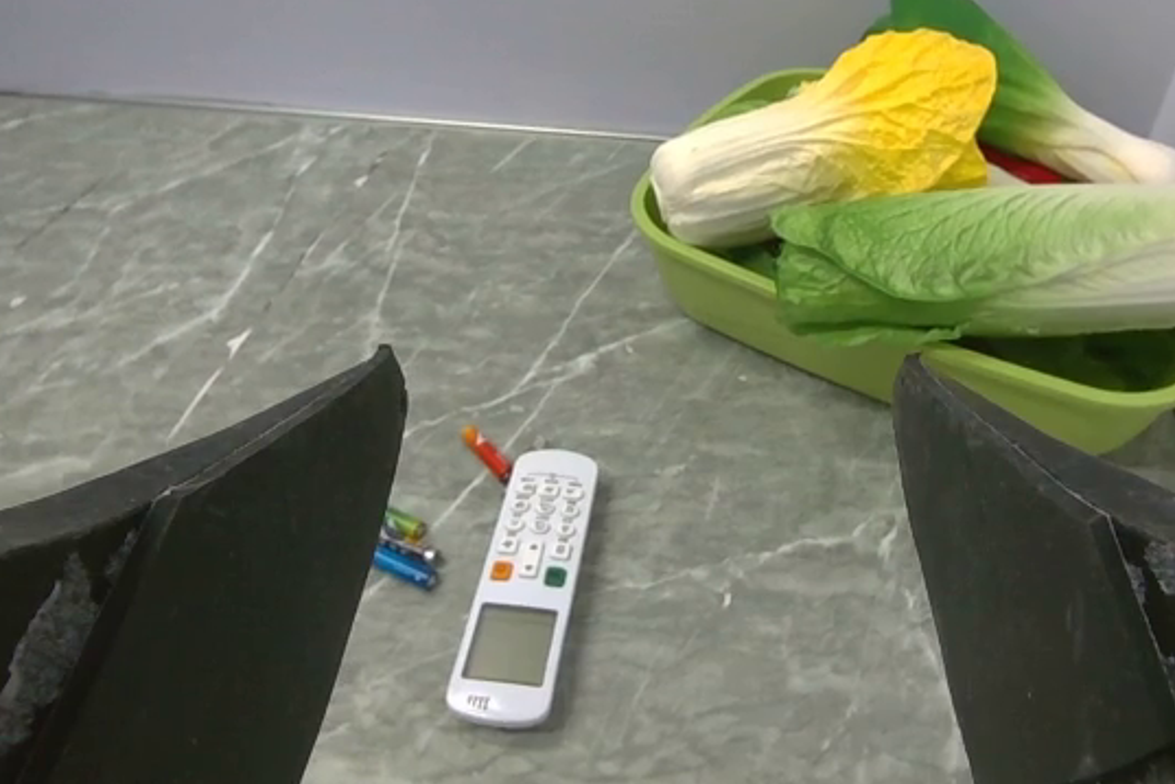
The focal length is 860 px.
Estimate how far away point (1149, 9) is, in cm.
64.7
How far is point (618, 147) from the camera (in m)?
0.763
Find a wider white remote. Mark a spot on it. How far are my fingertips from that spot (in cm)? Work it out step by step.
Where the fingertips would meet: at (643, 382), depth ≈ 14.9 cm
Wider white remote: at (515, 631), depth ≈ 39.5 cm
Ahead = object depth − fingertip depth = 39.5 − 14.9 = 24.6 cm
Right of the fingertips ≈ -6.8 cm
Down from the fingertips ≈ 14.6 cm
Total distance = √(ahead² + right² + down²) = √(24.6² + (-6.8)² + 14.6²) = 29.4 cm
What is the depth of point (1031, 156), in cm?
60.2
